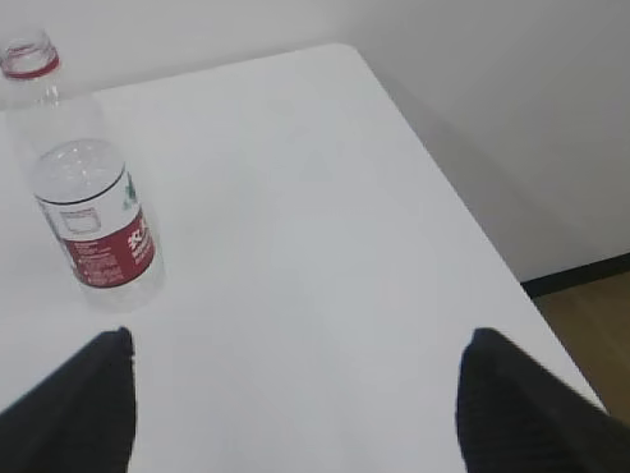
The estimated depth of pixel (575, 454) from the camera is 7.8 centimetres.
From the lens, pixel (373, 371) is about 44.9 centimetres away.
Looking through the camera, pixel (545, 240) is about 121.1 centimetres away.
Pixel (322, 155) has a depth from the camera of 60.6 centimetres.
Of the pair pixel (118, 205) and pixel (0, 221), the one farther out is pixel (0, 221).
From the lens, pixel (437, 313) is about 48.1 centimetres away.
